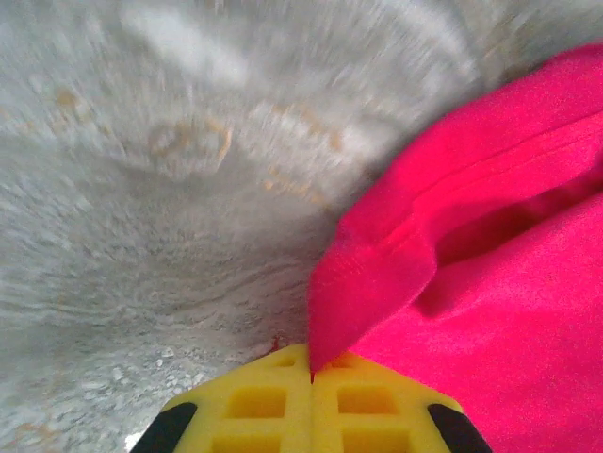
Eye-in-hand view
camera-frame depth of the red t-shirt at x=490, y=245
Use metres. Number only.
0.134

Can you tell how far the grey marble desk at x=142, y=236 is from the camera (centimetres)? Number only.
9.9

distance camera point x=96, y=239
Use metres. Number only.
0.094

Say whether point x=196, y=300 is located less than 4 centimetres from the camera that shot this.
Nope.

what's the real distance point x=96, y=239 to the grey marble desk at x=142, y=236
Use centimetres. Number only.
1.1

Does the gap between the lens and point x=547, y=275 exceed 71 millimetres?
Yep.

